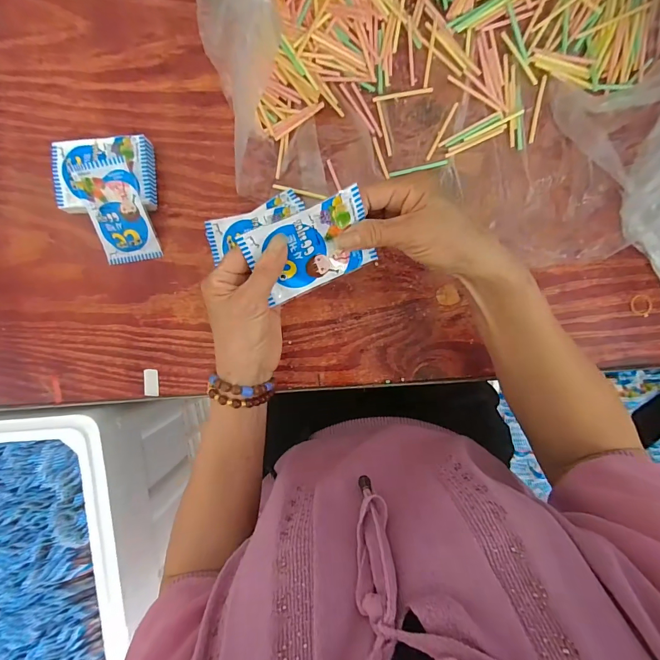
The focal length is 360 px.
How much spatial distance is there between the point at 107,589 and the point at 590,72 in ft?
2.54

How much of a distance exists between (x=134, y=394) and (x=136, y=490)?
14.7 cm

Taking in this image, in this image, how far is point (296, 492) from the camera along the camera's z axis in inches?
11.25

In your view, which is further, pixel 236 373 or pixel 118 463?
pixel 118 463

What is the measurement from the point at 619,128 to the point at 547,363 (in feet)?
0.75

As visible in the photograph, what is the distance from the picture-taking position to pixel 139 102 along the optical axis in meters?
0.40

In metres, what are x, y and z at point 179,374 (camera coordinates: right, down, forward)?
(-0.182, 0.056, 0.421)

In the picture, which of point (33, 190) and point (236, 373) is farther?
point (33, 190)

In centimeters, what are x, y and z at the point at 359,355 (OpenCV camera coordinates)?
(3.1, 3.1, 41.2)

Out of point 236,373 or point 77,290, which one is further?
point 77,290

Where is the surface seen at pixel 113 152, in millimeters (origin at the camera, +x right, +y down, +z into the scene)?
(-231, -185, 380)

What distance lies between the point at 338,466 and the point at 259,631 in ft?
0.49

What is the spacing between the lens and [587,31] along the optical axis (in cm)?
39.1

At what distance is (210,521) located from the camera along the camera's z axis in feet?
0.98

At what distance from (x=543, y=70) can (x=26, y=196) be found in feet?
1.89

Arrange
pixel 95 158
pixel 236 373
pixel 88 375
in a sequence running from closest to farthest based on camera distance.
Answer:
1. pixel 236 373
2. pixel 95 158
3. pixel 88 375

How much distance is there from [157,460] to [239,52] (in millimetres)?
506

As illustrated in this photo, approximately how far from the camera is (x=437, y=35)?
0.39m

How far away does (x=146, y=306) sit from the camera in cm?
41.6

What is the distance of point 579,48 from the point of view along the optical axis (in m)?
0.39

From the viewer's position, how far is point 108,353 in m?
0.42

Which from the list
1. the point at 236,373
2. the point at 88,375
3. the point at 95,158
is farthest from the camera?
the point at 88,375

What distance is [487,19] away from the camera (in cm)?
39.0
